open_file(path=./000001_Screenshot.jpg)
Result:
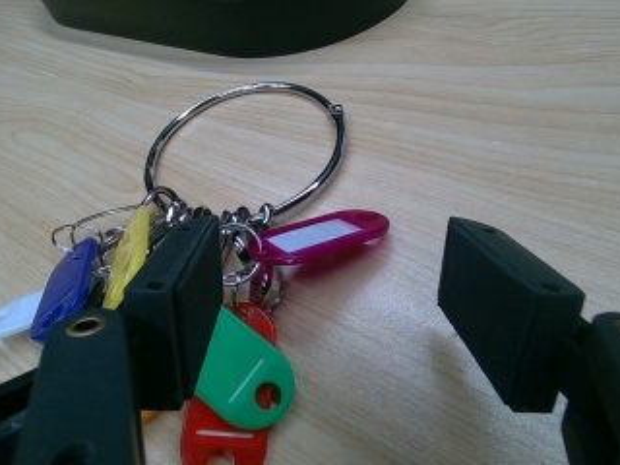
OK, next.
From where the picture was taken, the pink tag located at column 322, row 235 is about 124 millimeters away.
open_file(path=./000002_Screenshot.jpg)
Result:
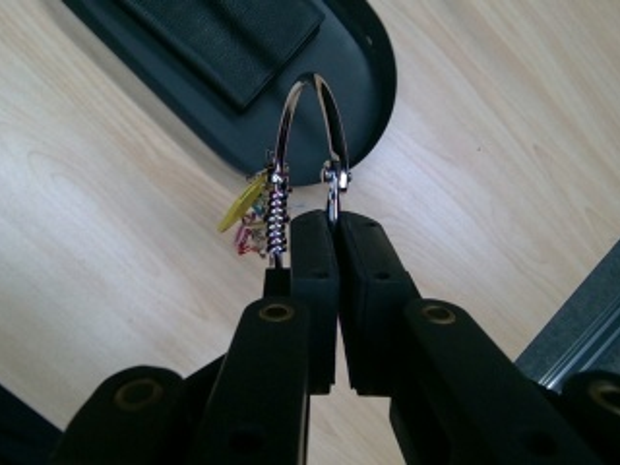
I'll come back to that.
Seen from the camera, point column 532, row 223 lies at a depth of 373 millimeters.
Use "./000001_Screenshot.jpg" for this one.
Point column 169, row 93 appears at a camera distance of 212 millimeters.
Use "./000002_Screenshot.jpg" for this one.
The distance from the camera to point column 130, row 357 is 315 millimeters.
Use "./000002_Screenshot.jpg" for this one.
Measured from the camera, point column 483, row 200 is 363 millimeters away.
